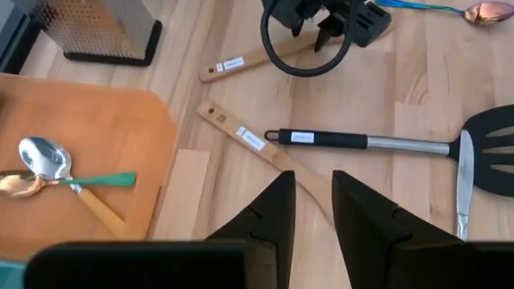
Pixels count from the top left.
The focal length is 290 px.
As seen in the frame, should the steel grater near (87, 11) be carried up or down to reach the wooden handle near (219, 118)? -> down
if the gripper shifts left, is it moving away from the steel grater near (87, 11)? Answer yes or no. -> no
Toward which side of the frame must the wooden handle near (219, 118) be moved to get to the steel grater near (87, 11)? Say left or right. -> left
